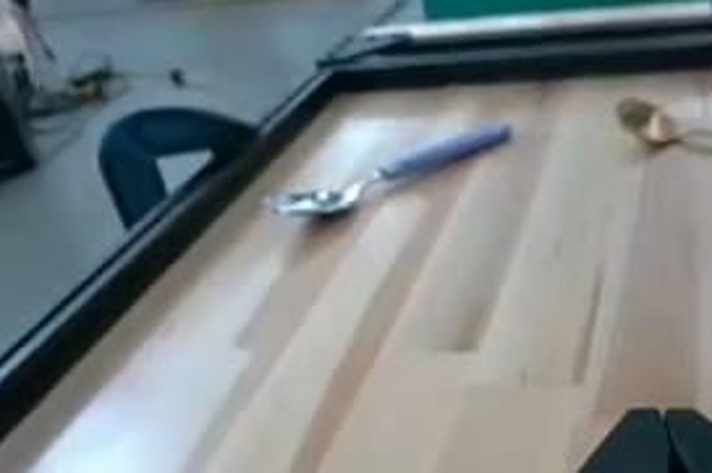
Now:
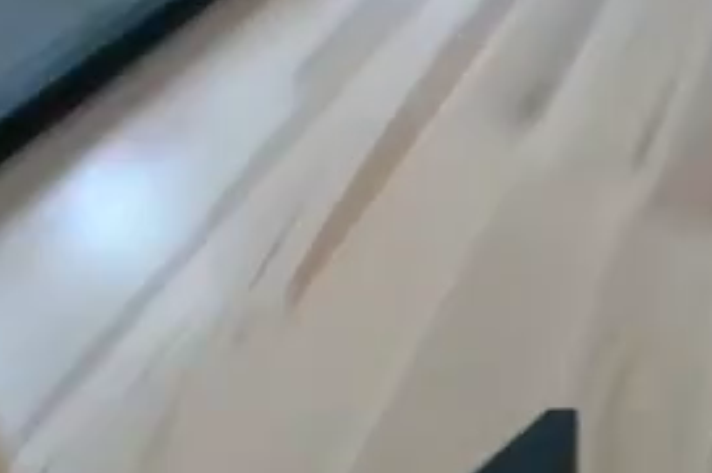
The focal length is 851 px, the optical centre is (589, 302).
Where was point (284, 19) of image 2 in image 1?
[223, 279]
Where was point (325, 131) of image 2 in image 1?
[272, 385]
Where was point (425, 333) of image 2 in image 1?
out of view
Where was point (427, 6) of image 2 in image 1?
[360, 244]
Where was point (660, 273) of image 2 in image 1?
out of view
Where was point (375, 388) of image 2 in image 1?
out of view
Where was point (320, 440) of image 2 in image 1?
out of view
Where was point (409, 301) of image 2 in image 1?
out of view
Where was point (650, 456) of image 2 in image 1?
out of view
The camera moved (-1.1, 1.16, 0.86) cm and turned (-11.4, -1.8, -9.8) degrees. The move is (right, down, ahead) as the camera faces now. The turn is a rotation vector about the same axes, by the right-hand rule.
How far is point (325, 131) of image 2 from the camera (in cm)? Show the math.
In image 1: (272, 385)
Lens distortion: small
With the camera's turn undone = (272, 385) rotated by (11.4, 1.8, 9.8) degrees = (305, 163)
Disparity in y = 163 - 131 = 32 px
Pixels from centre = 163 - 302 = -139 px
Depth = (focal length * move down - pixels from centre * move ahead) / disparity = (851 * 1.16 - (-139) * 0.86) / 32 = (987.16 - (-119.54)) / 32 = 1106.7 / 32 = 34.6 cm
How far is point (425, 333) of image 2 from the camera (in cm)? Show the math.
In image 1: out of view, so can't triangulate
Depth: about 26.0 cm
